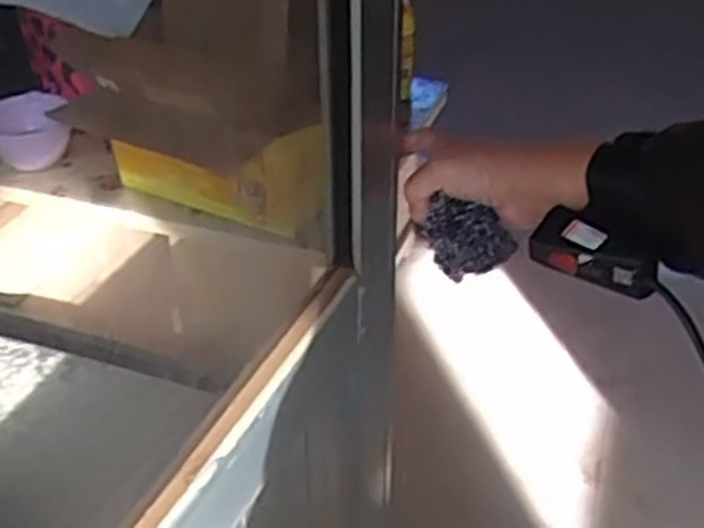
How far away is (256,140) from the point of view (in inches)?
61.03

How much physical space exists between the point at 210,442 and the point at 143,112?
1.073 meters

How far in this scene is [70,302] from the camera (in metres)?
2.063

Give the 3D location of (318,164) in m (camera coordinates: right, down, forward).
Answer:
(-0.055, -0.165, 1.471)

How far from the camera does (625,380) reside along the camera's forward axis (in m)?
1.866

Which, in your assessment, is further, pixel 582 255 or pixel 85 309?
pixel 85 309

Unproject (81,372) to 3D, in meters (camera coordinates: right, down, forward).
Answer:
(-0.391, 0.158, 1.270)

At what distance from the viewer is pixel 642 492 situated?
1731 millimetres

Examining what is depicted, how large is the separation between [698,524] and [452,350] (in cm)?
55.6

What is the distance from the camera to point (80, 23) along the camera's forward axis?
1641mm

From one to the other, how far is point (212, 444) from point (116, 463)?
63.5cm

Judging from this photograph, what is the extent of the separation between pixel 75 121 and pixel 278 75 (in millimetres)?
356

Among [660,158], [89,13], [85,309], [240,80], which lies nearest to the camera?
[660,158]

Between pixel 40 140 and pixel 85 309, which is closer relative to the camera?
pixel 40 140

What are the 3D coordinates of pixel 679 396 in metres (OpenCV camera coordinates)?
(0.668, 0.271, 1.835)

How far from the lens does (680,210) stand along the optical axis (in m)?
0.502

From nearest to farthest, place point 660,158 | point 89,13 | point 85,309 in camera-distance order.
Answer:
point 660,158 < point 89,13 < point 85,309

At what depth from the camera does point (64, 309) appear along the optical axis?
2.048 metres

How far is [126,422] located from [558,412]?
995 millimetres

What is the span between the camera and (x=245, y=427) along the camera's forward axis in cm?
54.0

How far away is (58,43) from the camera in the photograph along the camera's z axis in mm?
1619

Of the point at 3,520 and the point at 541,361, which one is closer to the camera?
the point at 3,520

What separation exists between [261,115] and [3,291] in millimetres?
852
